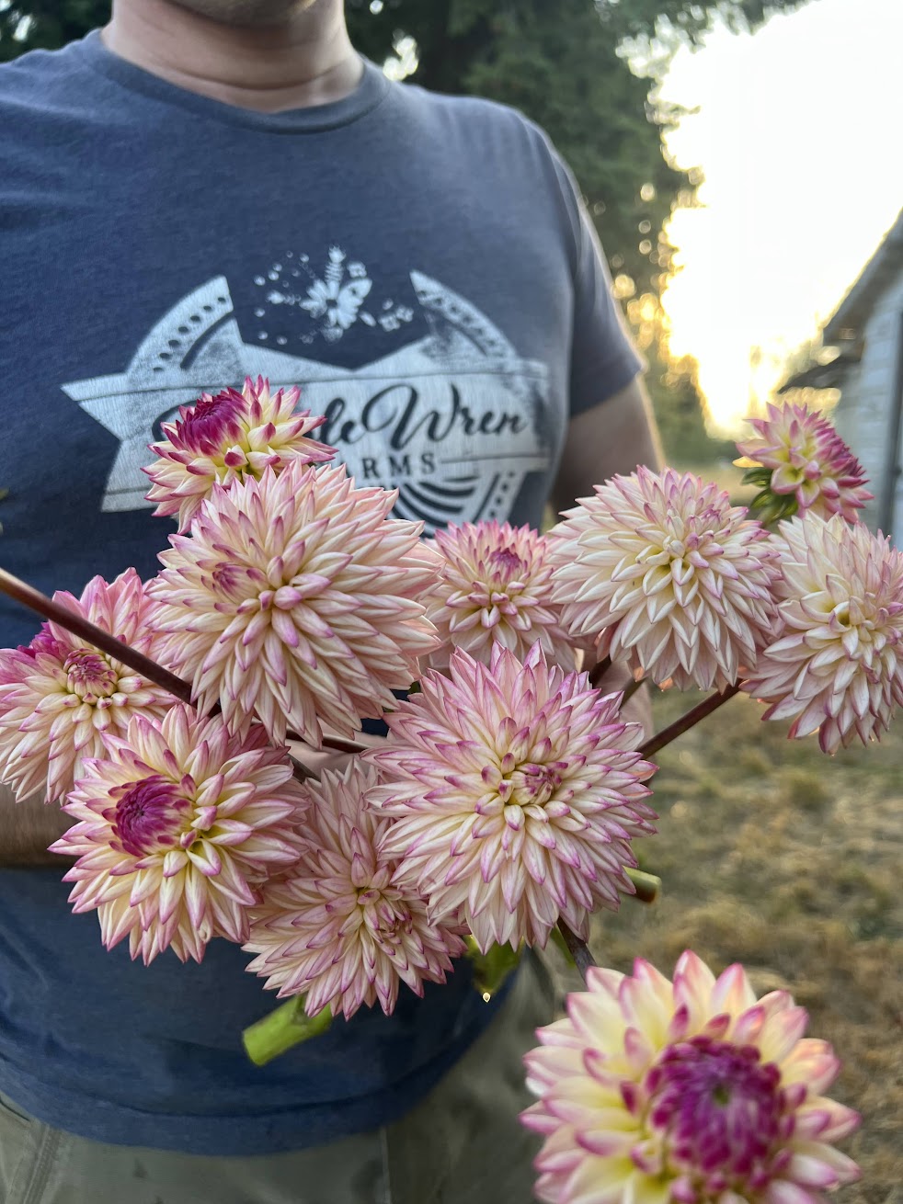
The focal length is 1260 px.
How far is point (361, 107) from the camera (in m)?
0.83
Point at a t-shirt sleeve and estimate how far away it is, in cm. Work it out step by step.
Location: (594, 312)
Edge pixels: (555, 155), (606, 399)
Span in pixels = sqrt((606 - 555)^2 + (399 - 155)^2) = 249 px
Real span: about 18.4 cm
Depth = focal length * real span / span in pixels = 1260 * 18.4 / 249 = 93.1 cm
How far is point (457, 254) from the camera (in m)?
0.82
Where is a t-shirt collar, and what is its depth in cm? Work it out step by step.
Location: (234, 113)
Edge pixels: (67, 49), (373, 108)
Span in pixels = sqrt((373 - 67)^2 + (108 - 49)^2) = 312 px
Real span: about 19.3 cm
Depth = focal length * real span / span in pixels = 1260 * 19.3 / 312 = 77.9 cm
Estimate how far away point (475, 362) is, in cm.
80.4
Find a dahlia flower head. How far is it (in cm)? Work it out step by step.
Location: (513, 797)
Edge pixels: (462, 651), (547, 939)
Span in pixels = sqrt((547 - 462)^2 + (939 - 651)^2) = 300 px
Real span: about 10.7 cm
Depth = focal length * real span / span in pixels = 1260 * 10.7 / 300 = 44.9 cm
